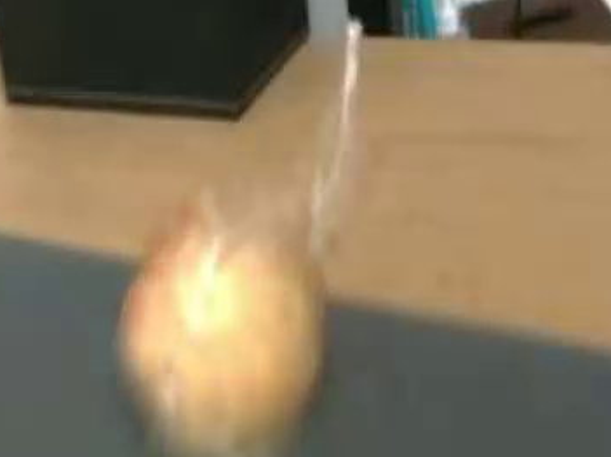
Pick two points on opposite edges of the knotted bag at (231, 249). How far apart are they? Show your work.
Actual size ≈ 7.0 cm
Opposite edges: (160, 237), (326, 265)
Size in the image = √((326 - 160)² + (265 - 237)²) = 168 px
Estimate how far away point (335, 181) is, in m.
0.461
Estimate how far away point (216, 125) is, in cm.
54.2
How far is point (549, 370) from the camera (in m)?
0.324
